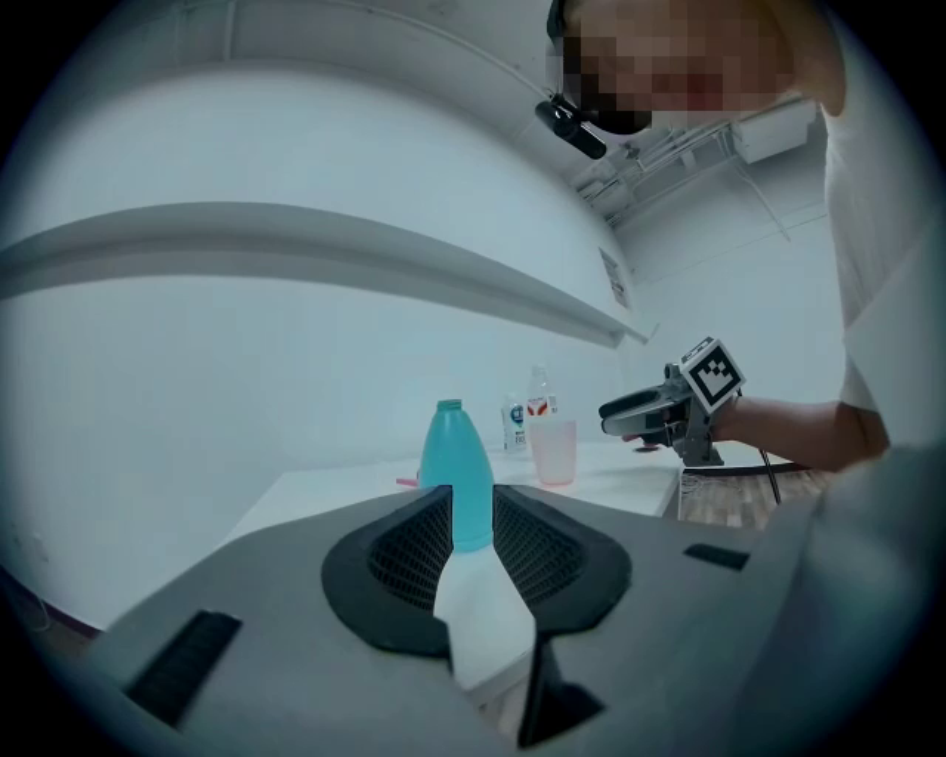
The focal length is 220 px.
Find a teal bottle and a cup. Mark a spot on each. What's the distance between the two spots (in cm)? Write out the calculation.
Teal bottle: at (454, 459), depth ≈ 19.4 cm
Cup: at (553, 439), depth ≈ 32.0 cm
Offset across the image ≈ 13.7 cm
Depth offset = 32.0 − 19.4 = 12.6 cm
Straight-line distance = √(offset across the image² + depth offset²) = √(13.7² + 12.6²) = 18.6 cm
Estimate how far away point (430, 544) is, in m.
0.09
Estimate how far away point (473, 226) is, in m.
0.82
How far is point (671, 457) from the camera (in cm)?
33.5
